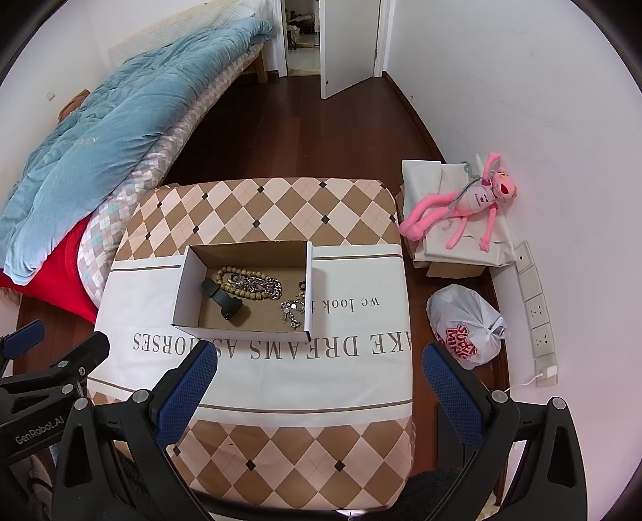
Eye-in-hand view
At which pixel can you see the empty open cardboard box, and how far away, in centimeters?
No empty open cardboard box in this image
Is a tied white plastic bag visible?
Yes
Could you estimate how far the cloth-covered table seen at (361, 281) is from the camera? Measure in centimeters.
37.3
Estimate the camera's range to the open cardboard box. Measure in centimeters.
31.0
